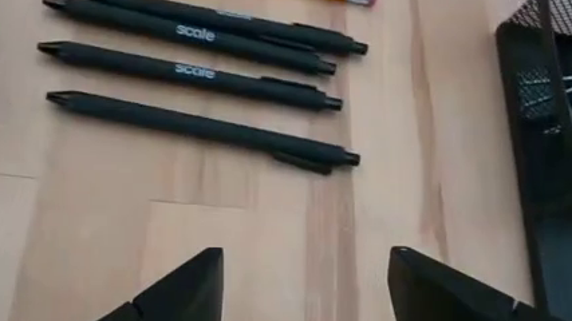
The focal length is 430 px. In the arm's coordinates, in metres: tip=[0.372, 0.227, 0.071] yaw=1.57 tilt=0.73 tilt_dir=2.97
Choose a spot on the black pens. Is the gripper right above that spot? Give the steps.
Black pens: pixel (189, 71)
Where the gripper would land: (260, 298)
Gap right in the image ≈ -0.036 m
Gap up in the image ≈ 0.102 m
Image right, in the arm's axes = (cos(yaw), sin(yaw)) = (cos(1.57), sin(1.57)) = (0.001, 1.000)
Image up, in the arm's axes = (-sin(yaw), cos(yaw)) = (-1.000, 0.001)
Move = gap right × image right + gap up × image up = -0.036 × (0.001, 1.000) + 0.102 × (-1.000, 0.001) = (-0.102, -0.036) m
Goal = tip + move = (0.372, 0.227) + (-0.102, -0.036) = (0.270, 0.191) m
Length of the move = √((-0.102)² + (-0.036)²) = 0.108 m
Lined up (within 0.02 m)? 0.108 ≥ 0.02, so no
